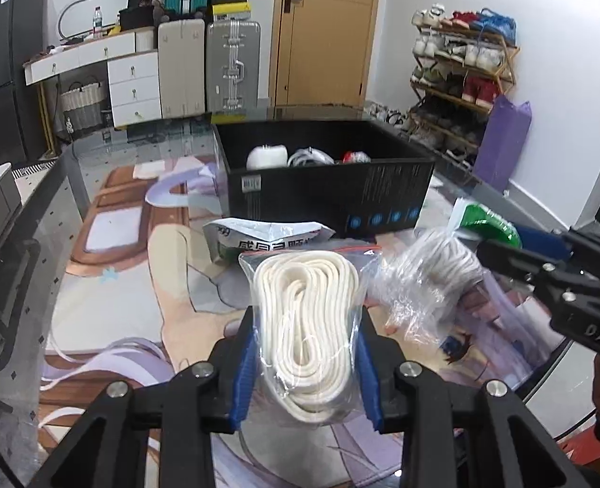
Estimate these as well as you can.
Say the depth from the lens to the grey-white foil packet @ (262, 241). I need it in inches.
6.3 in
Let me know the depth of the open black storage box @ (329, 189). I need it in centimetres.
21.0 cm
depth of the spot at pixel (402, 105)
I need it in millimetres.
2132 mm
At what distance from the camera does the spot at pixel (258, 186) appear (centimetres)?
19.0 cm
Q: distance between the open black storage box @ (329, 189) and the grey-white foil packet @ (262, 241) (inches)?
3.0 in
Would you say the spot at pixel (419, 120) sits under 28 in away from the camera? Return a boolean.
False
